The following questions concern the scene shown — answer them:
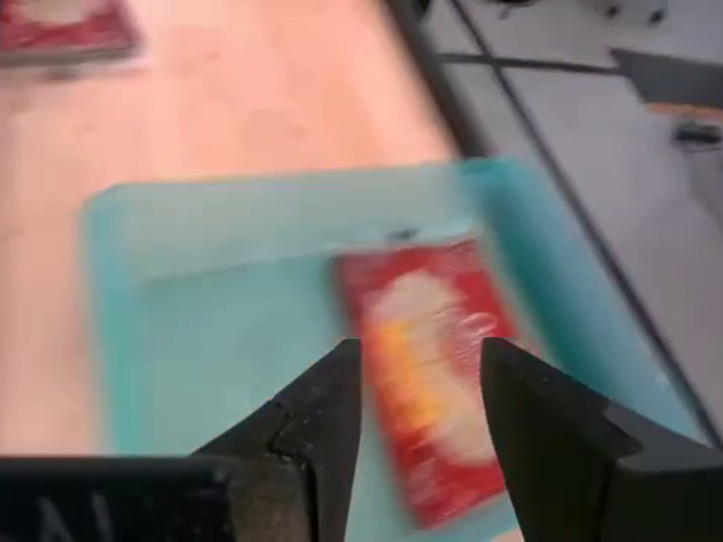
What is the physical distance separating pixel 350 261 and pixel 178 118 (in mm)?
155

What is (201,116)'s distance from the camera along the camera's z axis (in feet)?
1.097

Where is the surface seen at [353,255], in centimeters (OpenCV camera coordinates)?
(-0.5, -1.0, 29.6)

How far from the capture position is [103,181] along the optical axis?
28.8 centimetres

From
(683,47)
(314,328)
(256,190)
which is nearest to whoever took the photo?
(256,190)

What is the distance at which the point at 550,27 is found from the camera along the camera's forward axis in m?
2.383

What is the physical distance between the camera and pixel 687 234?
1.828 meters

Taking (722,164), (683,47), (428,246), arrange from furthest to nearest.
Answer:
1. (683,47)
2. (722,164)
3. (428,246)

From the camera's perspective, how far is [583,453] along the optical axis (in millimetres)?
63

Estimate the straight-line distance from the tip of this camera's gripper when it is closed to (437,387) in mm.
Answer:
160

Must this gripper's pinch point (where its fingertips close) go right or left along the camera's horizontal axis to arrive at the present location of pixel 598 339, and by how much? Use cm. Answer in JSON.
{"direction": "right", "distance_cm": 12.0}

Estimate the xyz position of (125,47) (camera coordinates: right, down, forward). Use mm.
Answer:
(-162, -154, 337)

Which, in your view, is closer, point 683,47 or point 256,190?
point 256,190

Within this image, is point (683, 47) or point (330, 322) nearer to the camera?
point (330, 322)

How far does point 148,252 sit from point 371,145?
0.186 metres

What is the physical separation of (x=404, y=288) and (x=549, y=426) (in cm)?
21.8

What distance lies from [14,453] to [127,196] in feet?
0.392

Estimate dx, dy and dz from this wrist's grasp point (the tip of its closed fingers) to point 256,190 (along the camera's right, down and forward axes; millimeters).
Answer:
(-64, -58, 130)

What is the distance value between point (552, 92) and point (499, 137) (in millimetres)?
480

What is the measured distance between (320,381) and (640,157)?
91.23 inches

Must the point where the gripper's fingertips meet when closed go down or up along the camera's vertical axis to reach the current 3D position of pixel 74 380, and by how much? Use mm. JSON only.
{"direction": "down", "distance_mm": 32}

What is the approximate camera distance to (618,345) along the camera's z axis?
25.6cm

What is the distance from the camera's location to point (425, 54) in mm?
425

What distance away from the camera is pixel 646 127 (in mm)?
2144

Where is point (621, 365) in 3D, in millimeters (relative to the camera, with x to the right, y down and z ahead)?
(140, 51, 256)

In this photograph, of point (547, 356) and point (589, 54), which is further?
point (589, 54)

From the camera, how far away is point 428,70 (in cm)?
42.1
